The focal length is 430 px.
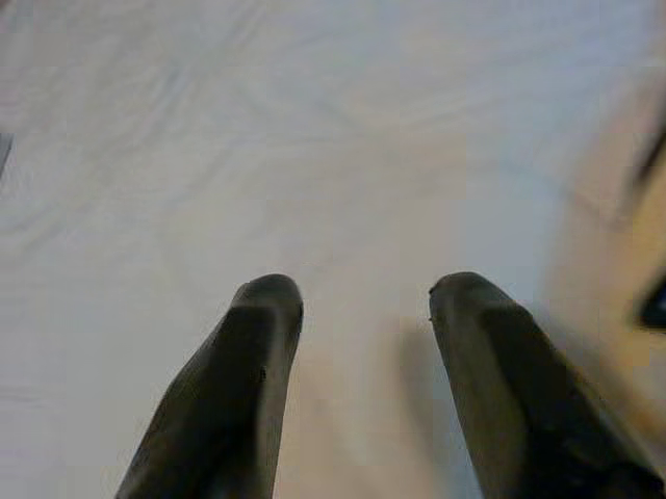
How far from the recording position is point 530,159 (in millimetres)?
163

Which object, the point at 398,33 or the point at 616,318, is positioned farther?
the point at 398,33

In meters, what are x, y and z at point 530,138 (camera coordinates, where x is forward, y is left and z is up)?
(0.167, -0.076, 0.046)

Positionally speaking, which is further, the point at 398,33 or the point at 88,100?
the point at 88,100

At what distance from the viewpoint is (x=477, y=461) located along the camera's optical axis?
0.261 ft

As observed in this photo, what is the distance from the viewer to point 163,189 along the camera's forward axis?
0.956ft

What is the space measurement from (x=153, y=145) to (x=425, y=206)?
242 millimetres

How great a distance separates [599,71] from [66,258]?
36.0cm

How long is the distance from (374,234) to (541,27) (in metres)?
0.118

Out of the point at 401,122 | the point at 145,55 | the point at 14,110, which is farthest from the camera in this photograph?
the point at 14,110

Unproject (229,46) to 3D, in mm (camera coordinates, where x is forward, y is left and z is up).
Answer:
(328, 86, 165)

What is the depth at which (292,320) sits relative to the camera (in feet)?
0.284

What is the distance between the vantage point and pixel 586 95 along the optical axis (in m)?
0.161

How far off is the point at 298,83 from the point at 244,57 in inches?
3.02

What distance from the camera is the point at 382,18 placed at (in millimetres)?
244

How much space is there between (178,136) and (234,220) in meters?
0.116

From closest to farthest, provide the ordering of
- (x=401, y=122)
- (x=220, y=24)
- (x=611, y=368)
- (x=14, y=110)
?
(x=611, y=368)
(x=401, y=122)
(x=220, y=24)
(x=14, y=110)

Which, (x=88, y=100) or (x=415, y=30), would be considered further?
(x=88, y=100)

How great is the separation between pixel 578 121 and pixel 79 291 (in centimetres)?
31.5

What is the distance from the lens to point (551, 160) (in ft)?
0.520

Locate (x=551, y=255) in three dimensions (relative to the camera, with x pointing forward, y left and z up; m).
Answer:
(0.145, -0.074, 0.000)

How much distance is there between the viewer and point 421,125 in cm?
19.8

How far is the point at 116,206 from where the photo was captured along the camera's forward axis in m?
0.316
